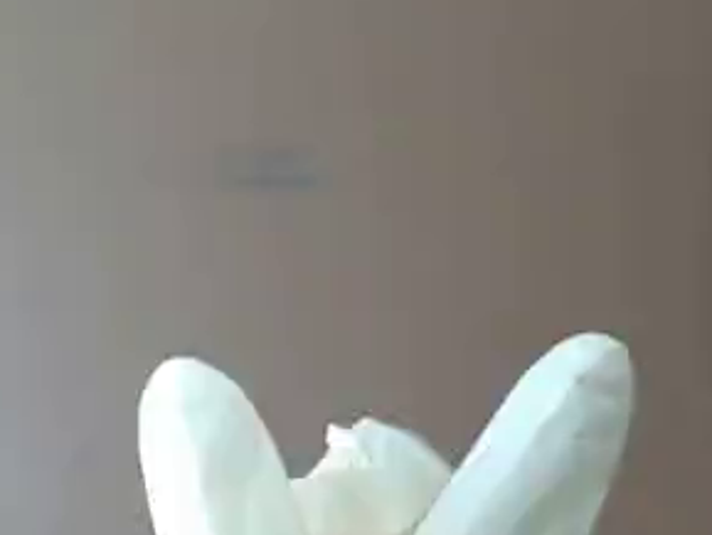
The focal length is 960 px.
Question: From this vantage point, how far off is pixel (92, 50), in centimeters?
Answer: 39.9

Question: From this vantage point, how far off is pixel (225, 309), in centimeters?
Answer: 40.7

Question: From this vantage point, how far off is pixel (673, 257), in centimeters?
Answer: 39.3

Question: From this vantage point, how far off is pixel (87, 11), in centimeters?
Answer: 39.8

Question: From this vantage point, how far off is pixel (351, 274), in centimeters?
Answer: 40.2

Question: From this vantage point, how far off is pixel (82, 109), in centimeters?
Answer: 40.2

